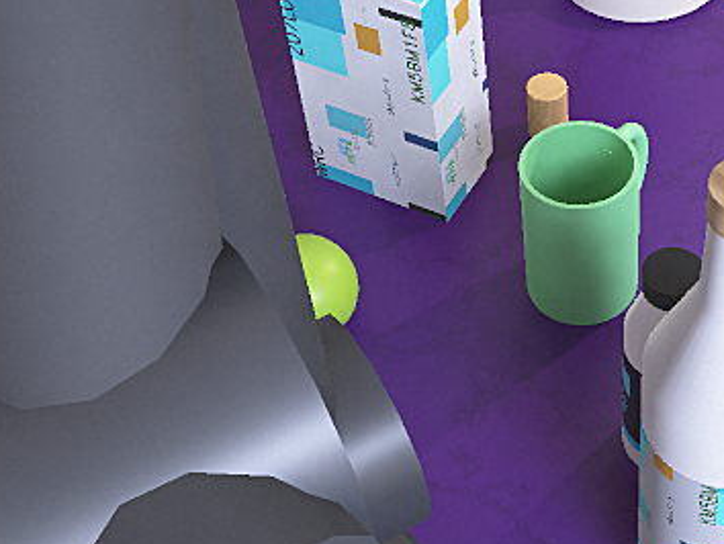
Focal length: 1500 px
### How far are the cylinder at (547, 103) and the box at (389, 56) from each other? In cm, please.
14.1

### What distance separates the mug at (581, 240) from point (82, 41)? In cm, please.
51.1

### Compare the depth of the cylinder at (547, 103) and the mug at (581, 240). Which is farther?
cylinder

